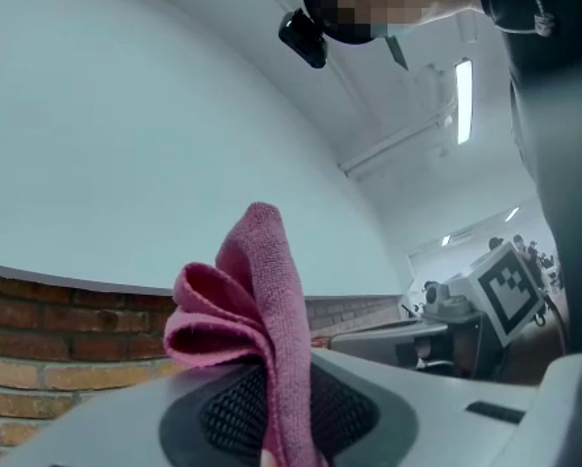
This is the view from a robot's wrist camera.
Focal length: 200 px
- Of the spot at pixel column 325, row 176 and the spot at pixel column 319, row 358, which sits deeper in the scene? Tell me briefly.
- The spot at pixel column 325, row 176.
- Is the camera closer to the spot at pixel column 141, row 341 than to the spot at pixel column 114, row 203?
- no
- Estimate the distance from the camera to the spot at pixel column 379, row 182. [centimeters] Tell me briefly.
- Close to 262.4 centimetres.
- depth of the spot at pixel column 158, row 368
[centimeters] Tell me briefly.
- 33.3 centimetres.
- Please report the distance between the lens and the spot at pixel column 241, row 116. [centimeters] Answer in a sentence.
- The depth is 78.2 centimetres.
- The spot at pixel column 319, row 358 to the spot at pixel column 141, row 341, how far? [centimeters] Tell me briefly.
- About 46.1 centimetres apart.
